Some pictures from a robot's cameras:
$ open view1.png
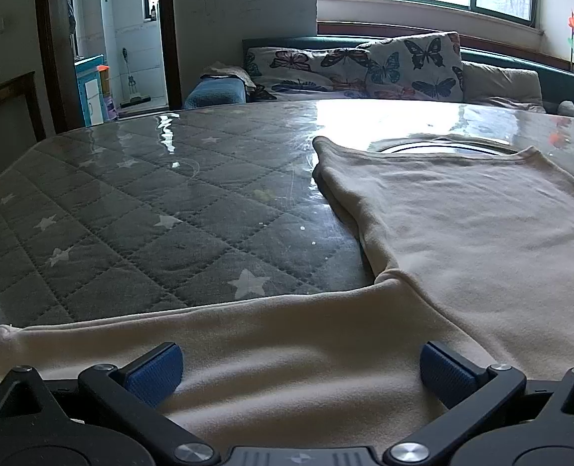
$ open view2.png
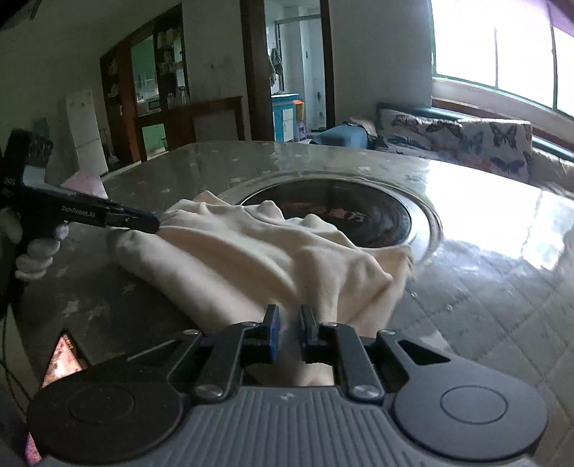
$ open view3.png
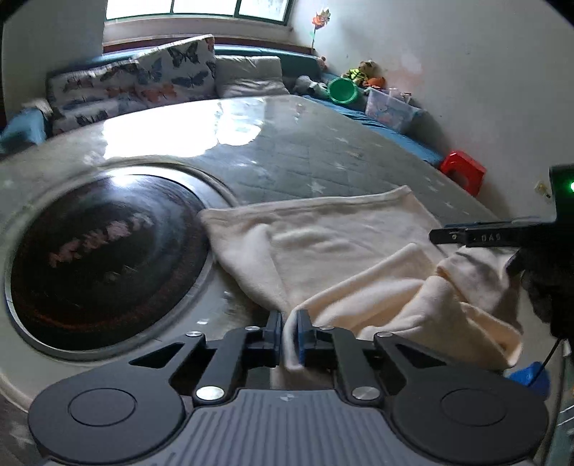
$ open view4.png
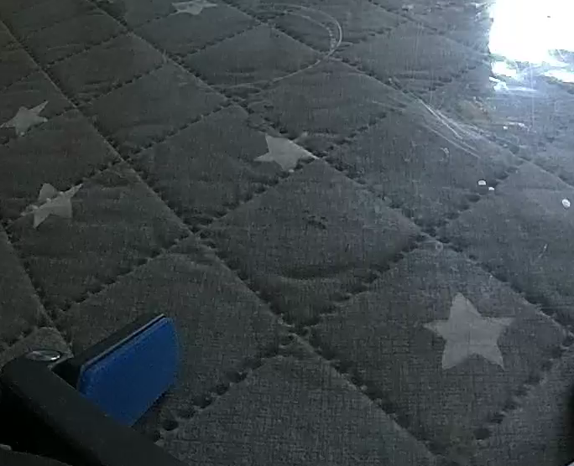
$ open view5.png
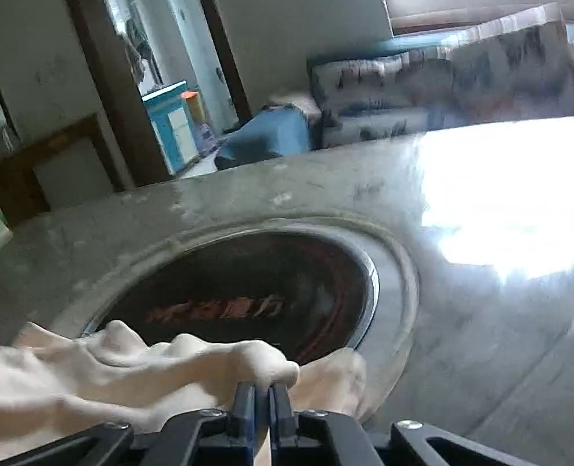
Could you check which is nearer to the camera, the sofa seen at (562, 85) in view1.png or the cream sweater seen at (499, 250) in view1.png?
cream sweater

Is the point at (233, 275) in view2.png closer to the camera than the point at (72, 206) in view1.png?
yes

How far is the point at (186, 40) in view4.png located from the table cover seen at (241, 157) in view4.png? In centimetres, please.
10.7

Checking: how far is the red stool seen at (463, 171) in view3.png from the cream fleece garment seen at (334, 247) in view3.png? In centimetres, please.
171.9

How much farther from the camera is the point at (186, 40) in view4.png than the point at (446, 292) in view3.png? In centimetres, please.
15.3

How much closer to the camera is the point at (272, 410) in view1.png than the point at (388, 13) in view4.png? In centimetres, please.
18.1

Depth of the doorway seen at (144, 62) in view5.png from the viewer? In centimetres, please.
366.8

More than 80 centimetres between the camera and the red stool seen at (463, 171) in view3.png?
yes

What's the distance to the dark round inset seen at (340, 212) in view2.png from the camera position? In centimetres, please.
33.5

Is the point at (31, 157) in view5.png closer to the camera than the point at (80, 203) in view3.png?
no

